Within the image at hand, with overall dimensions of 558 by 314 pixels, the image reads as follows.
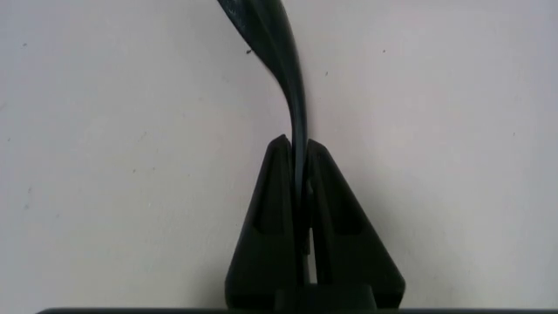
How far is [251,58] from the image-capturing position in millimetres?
142

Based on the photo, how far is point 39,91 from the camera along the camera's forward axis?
128 millimetres

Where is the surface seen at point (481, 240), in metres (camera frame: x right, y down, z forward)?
(0.107, 0.044, 0.146)

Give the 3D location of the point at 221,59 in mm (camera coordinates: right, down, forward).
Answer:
(-27, -48, 140)

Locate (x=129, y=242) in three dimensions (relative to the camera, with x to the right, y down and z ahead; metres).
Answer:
(-0.064, 0.038, 0.123)

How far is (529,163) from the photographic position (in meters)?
0.156

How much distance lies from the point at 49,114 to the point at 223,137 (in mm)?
78

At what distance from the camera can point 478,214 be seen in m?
0.147

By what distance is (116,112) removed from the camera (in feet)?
0.428

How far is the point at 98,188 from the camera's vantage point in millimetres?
125

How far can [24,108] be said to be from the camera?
12.6 centimetres

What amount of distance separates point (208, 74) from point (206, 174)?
0.049 m

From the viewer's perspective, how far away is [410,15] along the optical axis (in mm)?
159

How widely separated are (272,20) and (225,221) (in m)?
0.088

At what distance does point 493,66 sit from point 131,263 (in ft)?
0.708

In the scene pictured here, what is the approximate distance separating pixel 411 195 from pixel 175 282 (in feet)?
0.394

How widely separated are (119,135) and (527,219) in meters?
0.213

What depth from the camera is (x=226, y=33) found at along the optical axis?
5.60 inches
